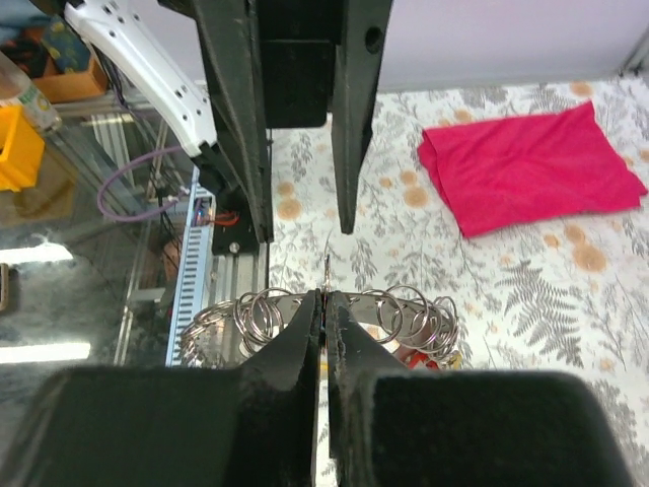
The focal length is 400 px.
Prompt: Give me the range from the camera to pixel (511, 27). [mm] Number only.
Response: 721

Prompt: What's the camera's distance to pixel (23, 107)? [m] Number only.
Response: 0.661

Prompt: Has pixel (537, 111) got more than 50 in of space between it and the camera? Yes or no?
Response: No.

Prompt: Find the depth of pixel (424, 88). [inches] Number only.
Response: 30.0

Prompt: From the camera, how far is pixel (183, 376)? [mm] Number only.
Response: 34

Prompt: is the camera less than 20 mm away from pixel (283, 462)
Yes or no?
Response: No.

